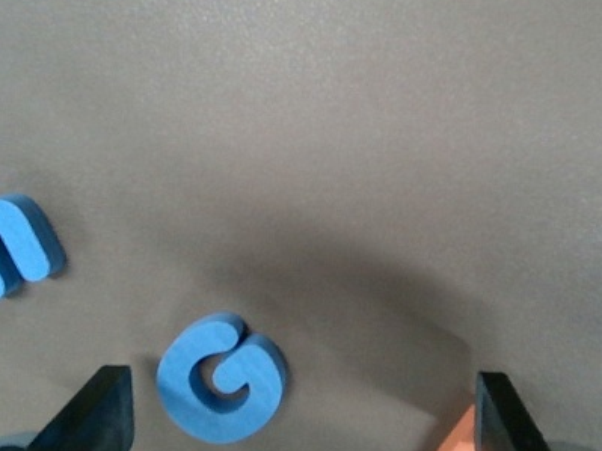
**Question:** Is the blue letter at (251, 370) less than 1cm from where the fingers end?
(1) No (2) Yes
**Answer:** (1)

